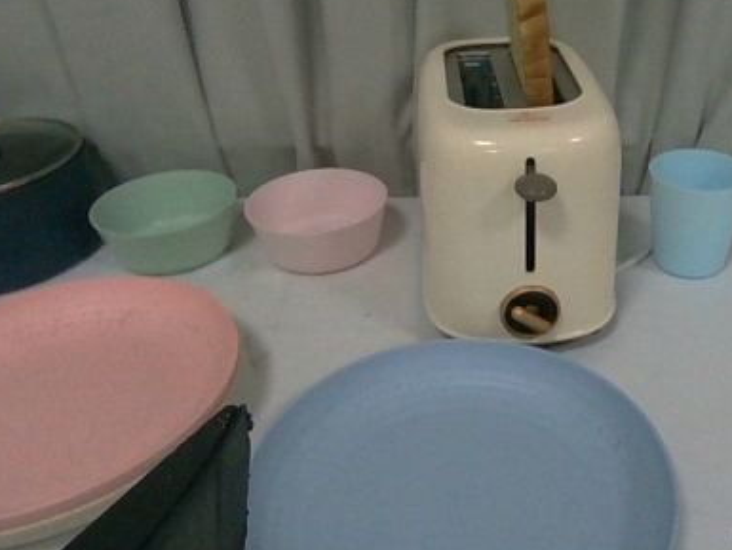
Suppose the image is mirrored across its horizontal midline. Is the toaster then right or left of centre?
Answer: right
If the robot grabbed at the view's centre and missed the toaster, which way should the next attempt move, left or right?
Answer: right
